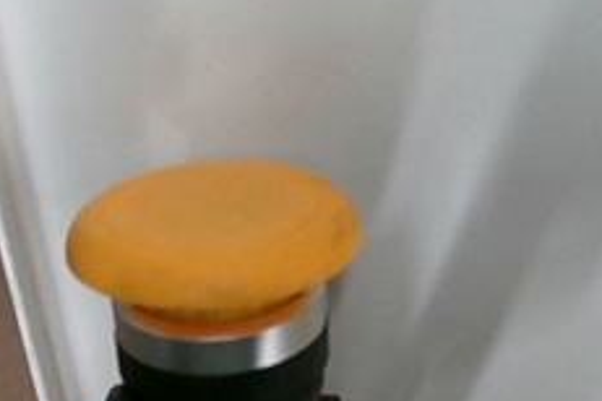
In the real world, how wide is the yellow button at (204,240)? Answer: Approximately 3.9cm.
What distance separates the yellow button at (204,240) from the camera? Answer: Approximately 13.1cm.
